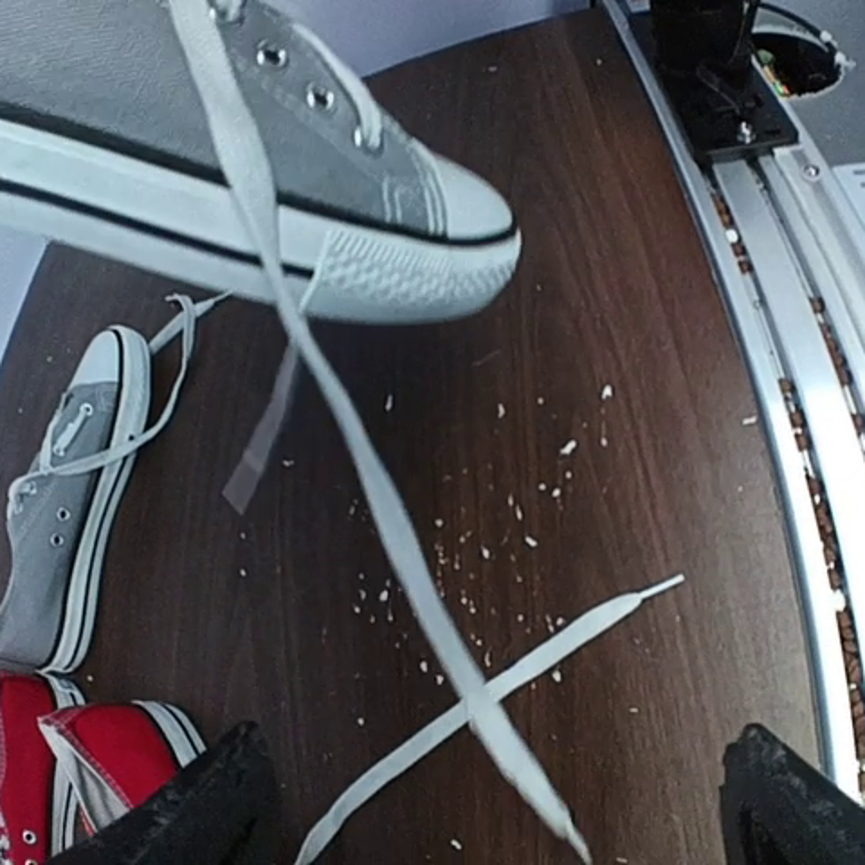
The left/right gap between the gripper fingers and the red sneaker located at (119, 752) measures 19.0 centimetres left.
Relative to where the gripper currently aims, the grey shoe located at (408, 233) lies 2.4 centimetres left and 7.6 centimetres up.
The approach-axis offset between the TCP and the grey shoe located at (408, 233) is 9.5 centimetres.
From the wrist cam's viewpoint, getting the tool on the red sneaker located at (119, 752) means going down.
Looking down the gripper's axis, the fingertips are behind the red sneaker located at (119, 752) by 9.1 centimetres.
